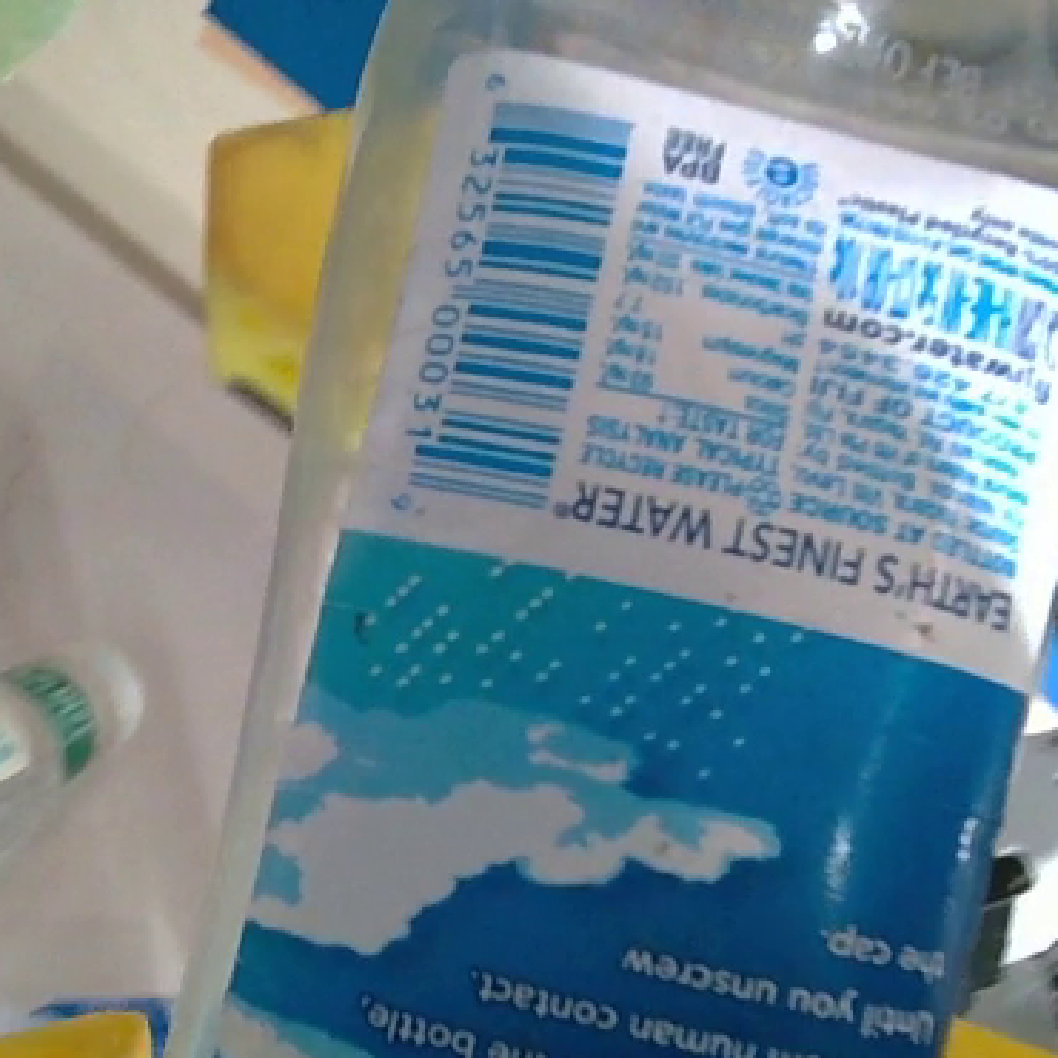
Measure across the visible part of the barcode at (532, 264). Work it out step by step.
Physical span ≈ 2.2 cm
Opposite edges: (479, 498), (568, 109)
Span in pixels = √((568 - 479)² + (498 - 109)²) = 399 px
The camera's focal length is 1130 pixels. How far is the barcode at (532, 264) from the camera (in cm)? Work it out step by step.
Distance from the camera = focal length · physical span / span in pixels = 1130 · 2.2 / 399 = 6.2 cm
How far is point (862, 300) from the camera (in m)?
0.061
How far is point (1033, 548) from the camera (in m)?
0.063
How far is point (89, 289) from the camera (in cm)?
62.4
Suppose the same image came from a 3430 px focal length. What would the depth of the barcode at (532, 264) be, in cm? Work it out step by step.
Distance from the camera = focal length · physical span / span in pixels = 3430 · 2.2 / 399 = 18.9 cm
